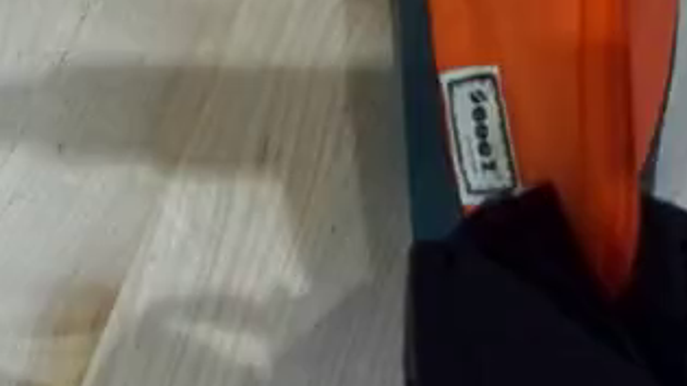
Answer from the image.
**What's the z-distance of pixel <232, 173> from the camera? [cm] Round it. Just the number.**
25

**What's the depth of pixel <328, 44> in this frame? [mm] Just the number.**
250

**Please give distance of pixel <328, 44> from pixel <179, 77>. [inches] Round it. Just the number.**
2

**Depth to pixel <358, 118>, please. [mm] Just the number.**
252

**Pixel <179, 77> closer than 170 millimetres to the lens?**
no

